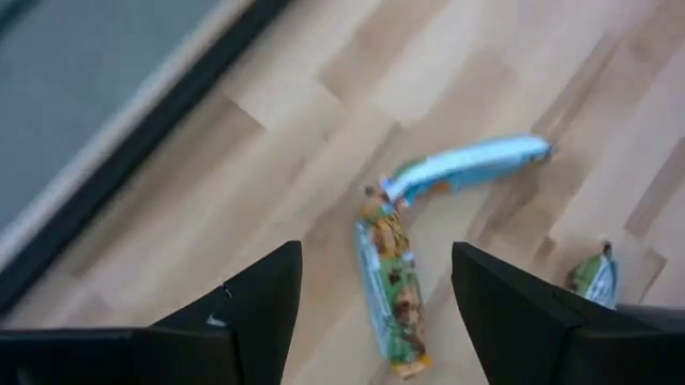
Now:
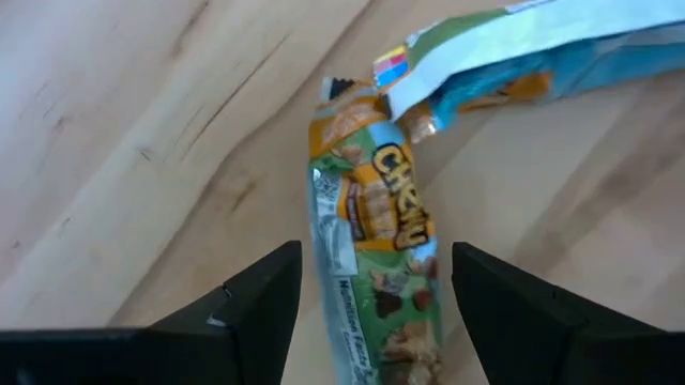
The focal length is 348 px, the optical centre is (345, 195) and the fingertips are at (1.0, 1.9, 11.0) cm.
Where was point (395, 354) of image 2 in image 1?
[400, 302]
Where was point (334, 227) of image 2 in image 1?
[368, 249]
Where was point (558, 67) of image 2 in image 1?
[450, 181]
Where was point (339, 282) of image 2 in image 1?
[373, 272]
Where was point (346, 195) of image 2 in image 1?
[374, 233]
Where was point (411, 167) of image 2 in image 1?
[399, 222]
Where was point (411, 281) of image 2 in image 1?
[404, 269]
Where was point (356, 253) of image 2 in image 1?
[379, 258]
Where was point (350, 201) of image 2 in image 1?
[375, 236]
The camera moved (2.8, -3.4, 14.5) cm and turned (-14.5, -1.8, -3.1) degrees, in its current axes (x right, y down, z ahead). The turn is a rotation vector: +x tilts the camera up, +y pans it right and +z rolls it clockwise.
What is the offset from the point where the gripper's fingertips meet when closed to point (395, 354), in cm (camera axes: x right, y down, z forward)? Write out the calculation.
Match in image 1: (400, 302)
Lens distortion: small
Corrected for the turn = (400, 302) rotated by (14.5, 1.8, 3.1) degrees = (405, 214)
Shift in y = 214 − 354 = -140 px
Pixels from centre = 214 − 195 = 19 px
Depth = (focal length × move down − pixels from centre × move ahead) ÷ shift = (348 × (-3.4) − 19 × 14.5) ÷ (-140) = (-1183.2 − 275.5) ÷ (-140) = -1458.7 ÷ (-140) = 10.4 cm
Right of the camera = (x − centre x) × depth ÷ focal length = (395 − 345) × 10.4 ÷ 348 = 1.5 cm
Down from the camera = (y − centre y) × depth ÷ focal length = (354 − 195) × 10.4 ÷ 348 = 4.8 cm
Offset = (right, down, depth) − fingertips = (1.5, 4.8, 10.4) − (1.0, 1.9, 11.0) = (0.5, 2.9, -0.6) cm
Between the fingers? no
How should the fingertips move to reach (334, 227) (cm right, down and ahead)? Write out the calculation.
Match in image 1: (368, 249)
Lens distortion: small
Corrected for the turn = (368, 249) rotated by (14.5, 1.8, 3.1) degrees = (378, 162)
Shift in y = 162 − 227 = -65 px
Pixels from centre = 162 − 195 = -33 px
Depth = (focal length × move down − pixels from centre × move ahead) ÷ shift = (348 × (-3.4) − (-33) × 14.5) ÷ (-65) = (-1183.2 − (-478.5)) ÷ (-65) = -704.7 ÷ (-65) = 10.8 cm
Right of the camera = (x − centre x) × depth ÷ focal length = (334 − 345) × 10.8 ÷ 348 = -0.3 cm
Down from the camera = (y − centre y) × depth ÷ focal length = (227 − 195) × 10.8 ÷ 348 = 1.0 cm
Offset = (right, down, depth) − fingertips = (-0.3, 1.0, 10.8) − (1.0, 1.9, 11.0) = (-1.3, -0.9, -0.2) cm
Between the fingers? yes
